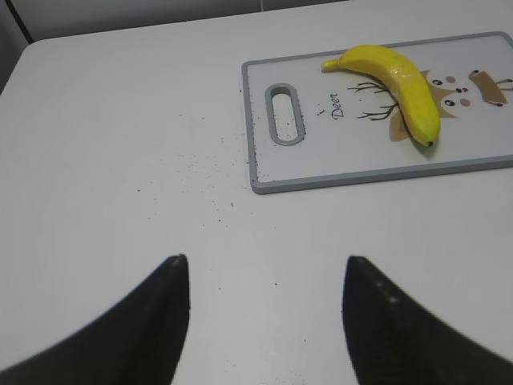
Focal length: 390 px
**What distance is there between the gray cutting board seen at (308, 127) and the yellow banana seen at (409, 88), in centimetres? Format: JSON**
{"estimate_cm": 12.1}

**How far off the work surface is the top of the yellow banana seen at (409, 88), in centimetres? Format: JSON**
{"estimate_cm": 3.4}

